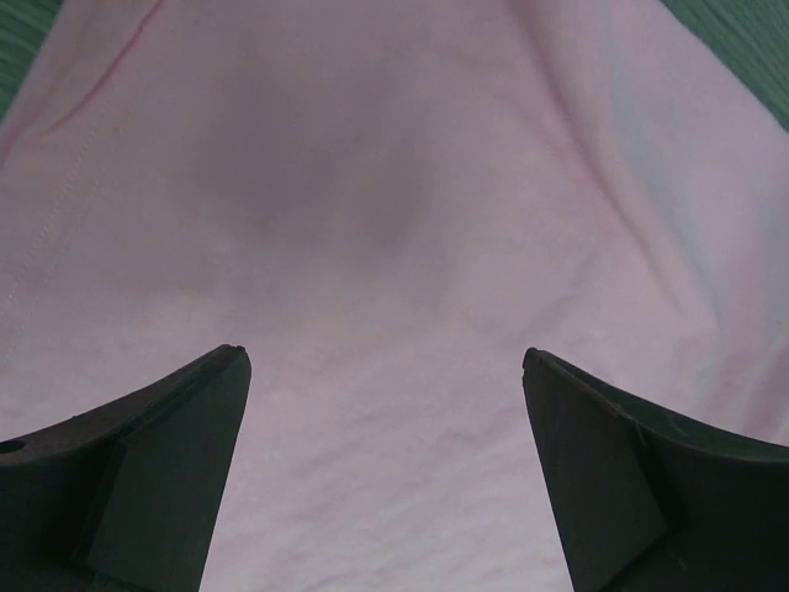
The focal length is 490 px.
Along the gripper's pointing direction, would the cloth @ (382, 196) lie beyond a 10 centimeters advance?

No

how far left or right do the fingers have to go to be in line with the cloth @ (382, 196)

To be in line with the cloth @ (382, 196), the fingertips should slide 0.1 centimeters left.

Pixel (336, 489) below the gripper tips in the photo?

Yes.

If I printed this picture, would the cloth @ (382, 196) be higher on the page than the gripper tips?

Yes.

